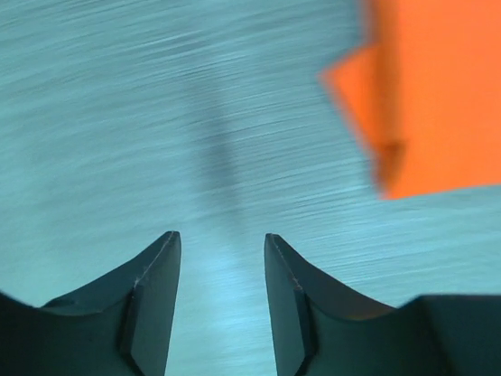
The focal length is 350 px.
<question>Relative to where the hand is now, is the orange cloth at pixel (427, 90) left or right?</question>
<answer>right</answer>
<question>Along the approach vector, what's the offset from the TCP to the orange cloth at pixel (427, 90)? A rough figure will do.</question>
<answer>11 cm</answer>
